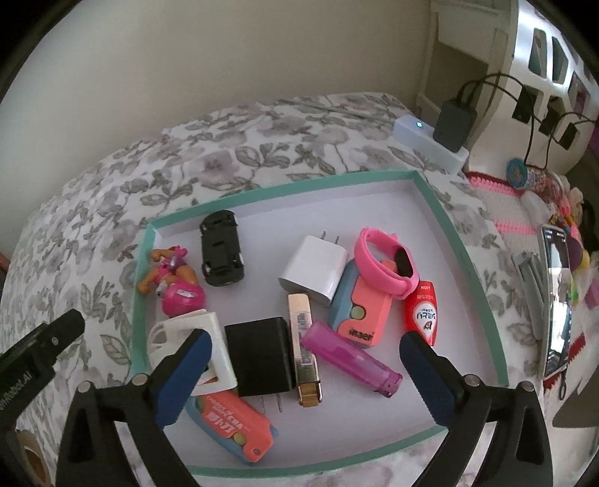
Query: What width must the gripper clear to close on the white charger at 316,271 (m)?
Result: 0.041
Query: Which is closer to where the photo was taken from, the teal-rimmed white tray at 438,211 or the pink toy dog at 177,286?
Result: pink toy dog
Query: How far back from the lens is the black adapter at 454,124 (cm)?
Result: 20.4
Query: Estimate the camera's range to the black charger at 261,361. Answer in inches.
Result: 5.5
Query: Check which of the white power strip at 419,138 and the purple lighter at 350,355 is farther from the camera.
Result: white power strip
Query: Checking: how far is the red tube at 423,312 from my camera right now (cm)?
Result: 15.5
